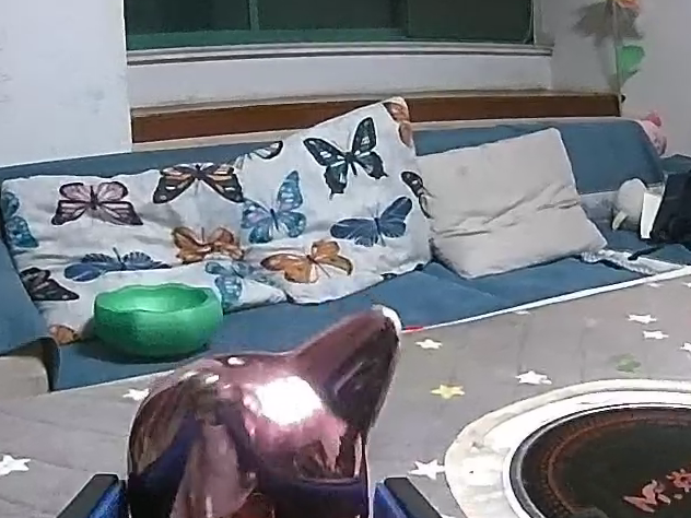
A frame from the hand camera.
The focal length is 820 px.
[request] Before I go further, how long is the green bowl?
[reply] About 0.27 metres.
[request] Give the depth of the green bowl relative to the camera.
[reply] About 1.67 metres.
